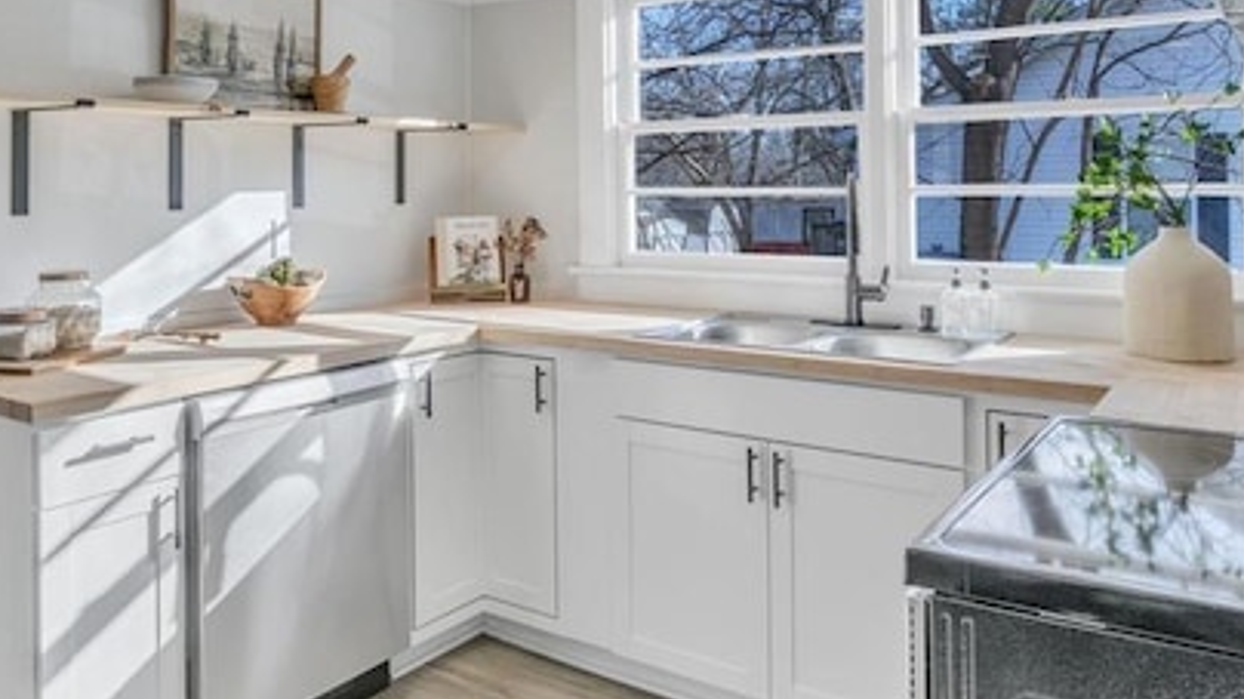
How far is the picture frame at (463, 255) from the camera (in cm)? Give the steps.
Opposite edges: (468, 215), (468, 295)
True span ≈ 29.0 cm
Span in the image = 295 − 215 = 80 px
Focal length ≈ 990 px
Distance from the camera = focal length × true span ÷ span in the image = 990 × 29.0 ÷ 80 = 358.9 cm
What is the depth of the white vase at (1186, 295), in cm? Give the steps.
Opposite edges: (1179, 225), (1179, 363)
True span ≈ 31.3 cm
Span in the image = 363 − 225 = 138 px
Distance from the camera = focal length × true span ÷ span in the image = 990 × 31.3 ÷ 138 = 224.5 cm
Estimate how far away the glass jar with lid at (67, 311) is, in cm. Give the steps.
Opposite edges: (67, 268), (67, 353)
True span ≈ 20.5 cm
Span in the image = 353 − 268 = 85 px
Distance from the camera = focal length × true span ÷ span in the image = 990 × 20.5 ÷ 85 = 238.8 cm
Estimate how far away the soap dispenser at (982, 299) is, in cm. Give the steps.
Opposite edges: (980, 267), (988, 340)
True span ≈ 20.4 cm
Span in the image = √((988 − 980)² + (340 − 267)²) = 73 px
Distance from the camera = focal length × true span ÷ span in the image = 990 × 20.4 ÷ 73 = 276.7 cm
